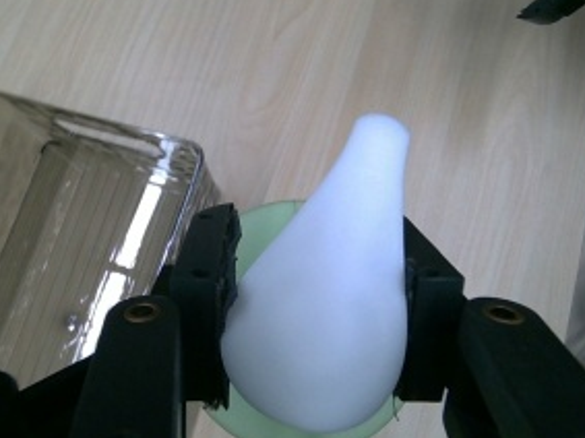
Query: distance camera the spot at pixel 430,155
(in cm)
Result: Looks like 34.6 centimetres.
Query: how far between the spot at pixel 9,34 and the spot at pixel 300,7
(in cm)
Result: It's about 25.4 centimetres.
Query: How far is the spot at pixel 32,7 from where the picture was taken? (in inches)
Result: That's 14.8 inches.
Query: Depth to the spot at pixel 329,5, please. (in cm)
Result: Estimated at 37.7 centimetres.
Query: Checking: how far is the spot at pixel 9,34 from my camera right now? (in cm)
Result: Close to 37.0 centimetres.
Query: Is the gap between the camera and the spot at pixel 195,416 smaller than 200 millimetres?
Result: no
